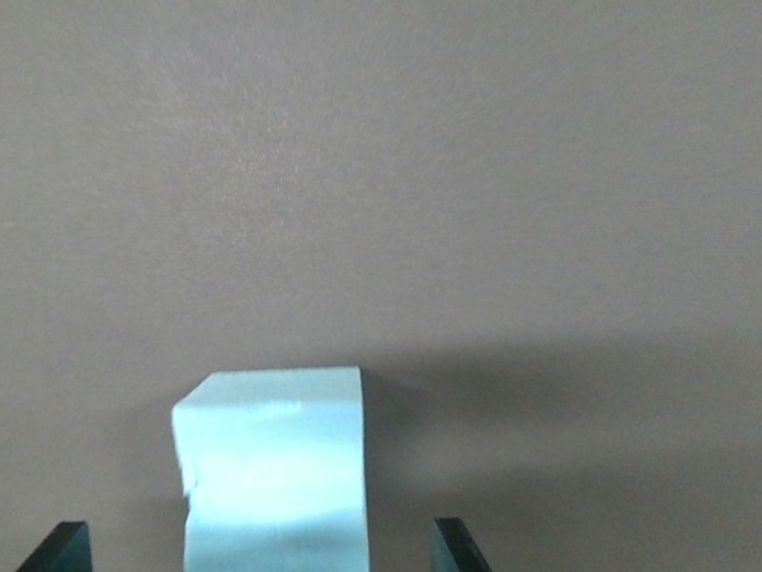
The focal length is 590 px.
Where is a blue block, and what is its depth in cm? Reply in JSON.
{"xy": [267, 439], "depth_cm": 17.2}
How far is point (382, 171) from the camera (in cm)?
21.7
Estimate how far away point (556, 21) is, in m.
0.206
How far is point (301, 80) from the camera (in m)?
0.215
